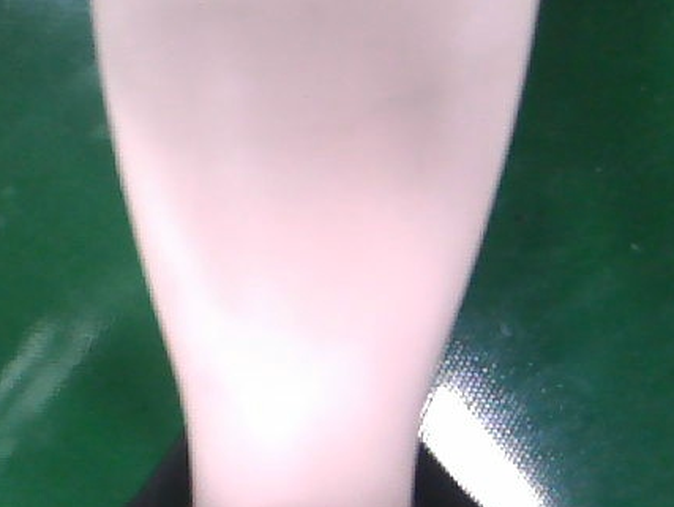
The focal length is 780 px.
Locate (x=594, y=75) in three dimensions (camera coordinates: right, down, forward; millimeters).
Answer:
(42, -29, 133)

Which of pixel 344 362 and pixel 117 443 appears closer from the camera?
pixel 344 362

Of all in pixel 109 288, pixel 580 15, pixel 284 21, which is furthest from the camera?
pixel 109 288

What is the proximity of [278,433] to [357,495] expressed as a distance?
11mm

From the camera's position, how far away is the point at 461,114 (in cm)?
7.8

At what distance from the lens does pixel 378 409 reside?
8.5 centimetres

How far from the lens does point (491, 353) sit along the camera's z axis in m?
0.160

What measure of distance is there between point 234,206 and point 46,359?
0.105 m

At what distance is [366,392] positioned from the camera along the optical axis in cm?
8.1

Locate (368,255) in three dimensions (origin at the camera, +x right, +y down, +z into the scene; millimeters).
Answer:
(3, 0, 76)

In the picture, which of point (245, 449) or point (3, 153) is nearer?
point (245, 449)

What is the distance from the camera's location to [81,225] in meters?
0.148

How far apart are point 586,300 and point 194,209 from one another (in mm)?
101

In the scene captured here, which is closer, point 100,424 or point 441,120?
point 441,120

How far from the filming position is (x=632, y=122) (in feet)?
0.450

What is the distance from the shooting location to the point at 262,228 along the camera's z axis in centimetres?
7.4

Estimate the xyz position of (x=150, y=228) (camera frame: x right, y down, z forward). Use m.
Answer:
(-0.019, -0.003, 0.080)

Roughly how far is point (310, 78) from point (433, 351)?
3.3 centimetres

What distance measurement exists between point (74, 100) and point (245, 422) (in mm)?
81

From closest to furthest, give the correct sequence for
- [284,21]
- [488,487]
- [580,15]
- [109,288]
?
[284,21] → [580,15] → [109,288] → [488,487]

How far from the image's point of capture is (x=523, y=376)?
0.162 meters

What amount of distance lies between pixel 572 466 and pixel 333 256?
0.118m

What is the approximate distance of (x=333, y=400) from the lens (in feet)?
0.264
